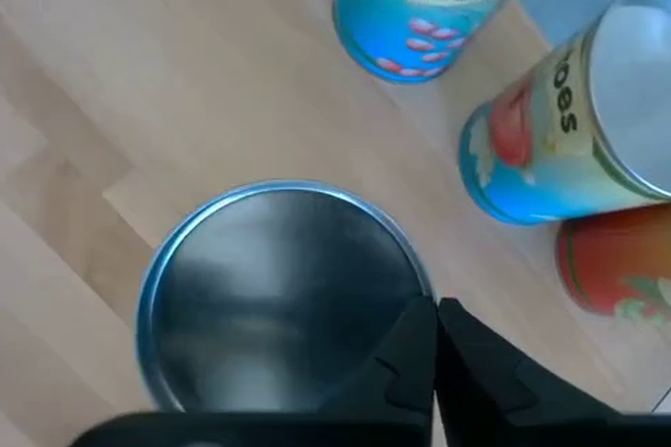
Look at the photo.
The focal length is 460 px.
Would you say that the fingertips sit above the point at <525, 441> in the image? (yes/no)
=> Yes
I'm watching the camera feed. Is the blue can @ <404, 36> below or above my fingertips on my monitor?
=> Above
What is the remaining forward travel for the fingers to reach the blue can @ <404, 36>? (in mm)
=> 102mm
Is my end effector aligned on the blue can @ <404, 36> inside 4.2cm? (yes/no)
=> No
